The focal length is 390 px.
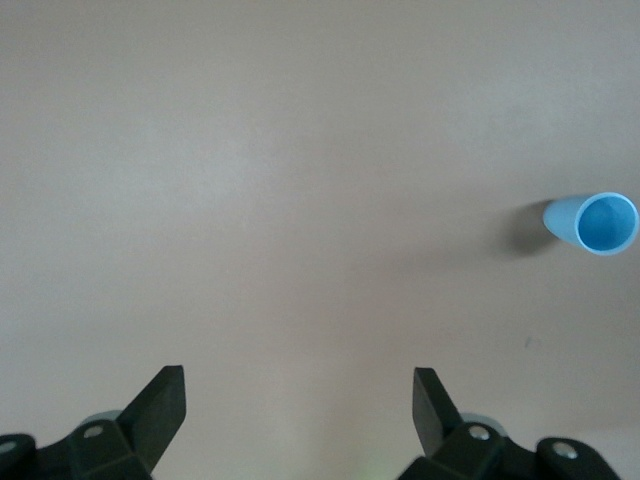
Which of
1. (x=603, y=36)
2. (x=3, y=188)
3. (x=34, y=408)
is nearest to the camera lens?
(x=603, y=36)

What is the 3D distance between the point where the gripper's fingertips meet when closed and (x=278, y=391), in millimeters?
521

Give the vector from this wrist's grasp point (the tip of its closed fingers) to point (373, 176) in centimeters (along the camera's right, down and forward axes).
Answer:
(8.6, -16.5, 42.2)

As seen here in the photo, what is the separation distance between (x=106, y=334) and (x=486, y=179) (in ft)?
2.160

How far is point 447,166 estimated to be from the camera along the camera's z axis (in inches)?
22.86

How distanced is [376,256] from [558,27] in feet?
1.364

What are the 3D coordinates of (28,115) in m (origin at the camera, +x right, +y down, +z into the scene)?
(-0.450, -0.197, 0.587)

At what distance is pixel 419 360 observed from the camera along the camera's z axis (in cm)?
63.1

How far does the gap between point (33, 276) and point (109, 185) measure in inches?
8.01

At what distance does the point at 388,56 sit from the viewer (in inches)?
21.96

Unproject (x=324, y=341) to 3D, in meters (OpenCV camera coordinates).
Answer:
(0.002, 0.158, 0.631)

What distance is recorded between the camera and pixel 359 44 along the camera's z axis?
0.556 m

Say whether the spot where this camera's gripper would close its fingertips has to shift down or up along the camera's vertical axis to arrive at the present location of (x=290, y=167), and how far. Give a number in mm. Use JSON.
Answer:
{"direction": "up", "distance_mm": 179}

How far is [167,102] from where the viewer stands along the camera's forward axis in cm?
57.8

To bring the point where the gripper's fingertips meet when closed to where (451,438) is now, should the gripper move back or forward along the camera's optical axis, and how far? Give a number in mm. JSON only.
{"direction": "back", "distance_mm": 58}

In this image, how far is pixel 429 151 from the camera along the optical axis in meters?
0.578

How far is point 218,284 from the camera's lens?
621 mm

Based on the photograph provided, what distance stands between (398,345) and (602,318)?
1.069 ft

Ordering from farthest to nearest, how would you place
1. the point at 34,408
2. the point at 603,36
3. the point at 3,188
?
the point at 34,408 > the point at 3,188 > the point at 603,36

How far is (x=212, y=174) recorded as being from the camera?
0.593 meters

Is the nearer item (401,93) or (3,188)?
(401,93)

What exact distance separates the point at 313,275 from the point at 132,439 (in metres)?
0.503

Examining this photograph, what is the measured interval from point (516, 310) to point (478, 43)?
16.03 inches

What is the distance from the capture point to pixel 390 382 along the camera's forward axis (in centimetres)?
63.9

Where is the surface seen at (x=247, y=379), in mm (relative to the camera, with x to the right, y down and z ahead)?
(-126, 226, 646)

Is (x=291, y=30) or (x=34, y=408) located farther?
(x=34, y=408)

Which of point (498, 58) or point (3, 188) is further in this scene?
point (3, 188)
